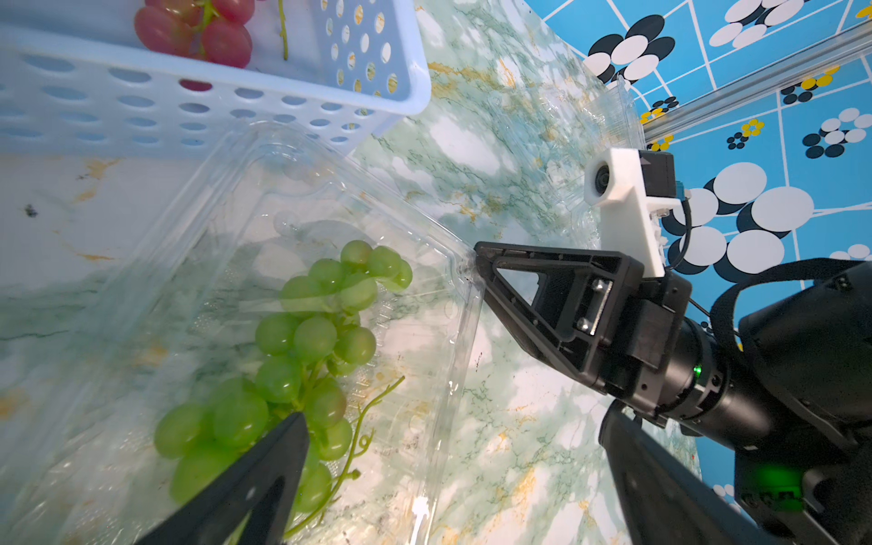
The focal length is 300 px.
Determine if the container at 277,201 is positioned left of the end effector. Yes
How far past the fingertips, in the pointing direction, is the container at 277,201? 4.2 inches
